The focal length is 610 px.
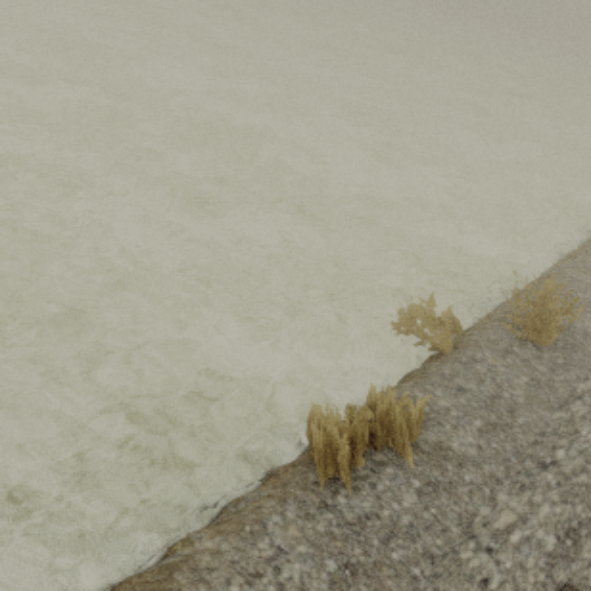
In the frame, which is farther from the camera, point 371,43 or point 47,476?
point 371,43

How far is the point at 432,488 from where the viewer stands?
15.4 ft

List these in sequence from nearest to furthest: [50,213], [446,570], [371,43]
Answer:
[446,570] < [50,213] < [371,43]

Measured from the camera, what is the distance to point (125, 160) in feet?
33.2

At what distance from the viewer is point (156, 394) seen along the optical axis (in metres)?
6.12

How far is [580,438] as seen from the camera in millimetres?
5519

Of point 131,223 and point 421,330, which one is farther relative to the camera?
point 131,223

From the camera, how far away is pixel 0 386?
555 centimetres

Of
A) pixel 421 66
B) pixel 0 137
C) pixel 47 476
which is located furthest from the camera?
pixel 421 66

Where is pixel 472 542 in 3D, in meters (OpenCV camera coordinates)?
(1.06, 1.47, 4.40)

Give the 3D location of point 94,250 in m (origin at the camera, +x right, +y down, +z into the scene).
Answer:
(-2.60, -0.60, 7.70)

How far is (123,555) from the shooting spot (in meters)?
4.64

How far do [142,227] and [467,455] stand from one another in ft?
17.3

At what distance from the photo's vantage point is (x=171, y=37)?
718 inches

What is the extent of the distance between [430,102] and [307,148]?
27.8 feet

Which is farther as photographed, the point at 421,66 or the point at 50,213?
the point at 421,66

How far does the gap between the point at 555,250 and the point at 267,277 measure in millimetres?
5576

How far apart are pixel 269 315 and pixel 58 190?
12.2 feet

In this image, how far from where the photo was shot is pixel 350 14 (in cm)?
3241

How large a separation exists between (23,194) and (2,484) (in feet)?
15.5

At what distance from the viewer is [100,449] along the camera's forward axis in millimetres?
5406
